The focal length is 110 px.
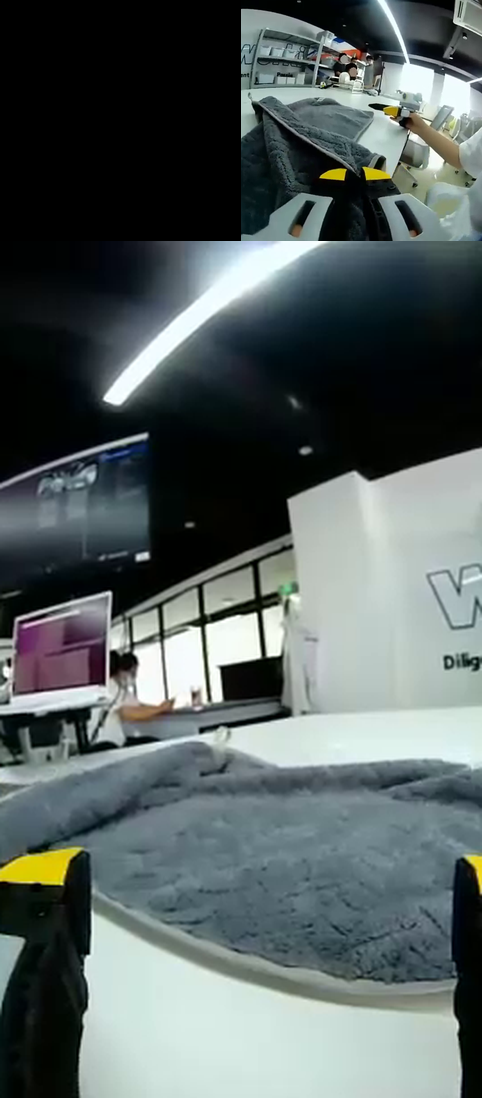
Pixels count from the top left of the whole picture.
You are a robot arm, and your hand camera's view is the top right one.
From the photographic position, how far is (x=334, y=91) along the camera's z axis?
45.16 inches

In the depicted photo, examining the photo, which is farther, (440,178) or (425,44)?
(425,44)

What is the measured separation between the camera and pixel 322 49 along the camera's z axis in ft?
8.688

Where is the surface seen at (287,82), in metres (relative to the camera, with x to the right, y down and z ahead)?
(-1.696, -0.872, 2.060)

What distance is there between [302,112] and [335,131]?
150 mm

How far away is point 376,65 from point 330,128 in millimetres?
2350

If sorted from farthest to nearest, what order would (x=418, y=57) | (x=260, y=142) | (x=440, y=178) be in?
(x=418, y=57), (x=440, y=178), (x=260, y=142)

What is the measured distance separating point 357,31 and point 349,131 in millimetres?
4103

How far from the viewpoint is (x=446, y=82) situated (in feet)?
13.853

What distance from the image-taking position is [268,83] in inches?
65.89

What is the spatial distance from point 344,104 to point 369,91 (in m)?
1.256

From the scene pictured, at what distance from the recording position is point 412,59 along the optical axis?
4768 millimetres

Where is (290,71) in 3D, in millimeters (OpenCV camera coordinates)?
(-1852, -1293, 2311)

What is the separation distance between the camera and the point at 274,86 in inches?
67.93

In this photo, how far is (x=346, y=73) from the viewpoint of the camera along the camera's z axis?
139.9 cm

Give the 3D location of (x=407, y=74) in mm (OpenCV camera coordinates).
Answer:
(2468, -2406, 5194)

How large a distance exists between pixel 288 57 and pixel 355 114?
8.085ft

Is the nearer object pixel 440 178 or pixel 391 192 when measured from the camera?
pixel 391 192

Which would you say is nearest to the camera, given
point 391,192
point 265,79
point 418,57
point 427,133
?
point 391,192

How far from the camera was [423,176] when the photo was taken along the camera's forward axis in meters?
1.155

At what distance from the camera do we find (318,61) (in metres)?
2.271

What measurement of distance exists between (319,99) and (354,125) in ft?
0.811

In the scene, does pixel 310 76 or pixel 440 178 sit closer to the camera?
pixel 440 178
